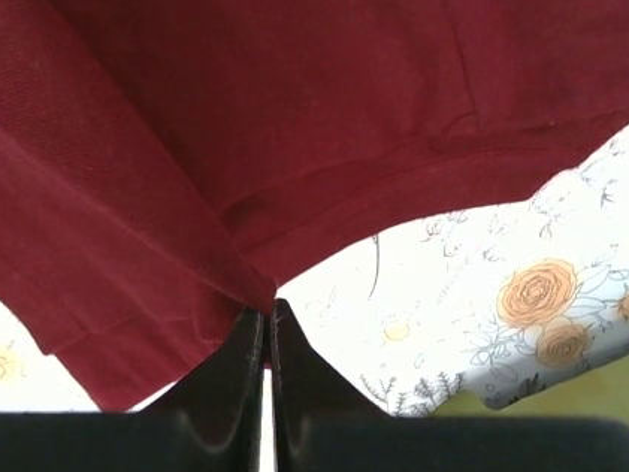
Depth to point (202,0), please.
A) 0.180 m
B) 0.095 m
A) 0.180 m
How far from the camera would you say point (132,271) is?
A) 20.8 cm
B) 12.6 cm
A) 20.8 cm
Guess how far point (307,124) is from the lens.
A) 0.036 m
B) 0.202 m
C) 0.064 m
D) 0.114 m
B) 0.202 m
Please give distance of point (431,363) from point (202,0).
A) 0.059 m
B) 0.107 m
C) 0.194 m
C) 0.194 m
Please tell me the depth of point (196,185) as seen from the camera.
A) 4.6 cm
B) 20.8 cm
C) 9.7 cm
B) 20.8 cm
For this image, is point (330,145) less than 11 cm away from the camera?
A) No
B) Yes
A) No
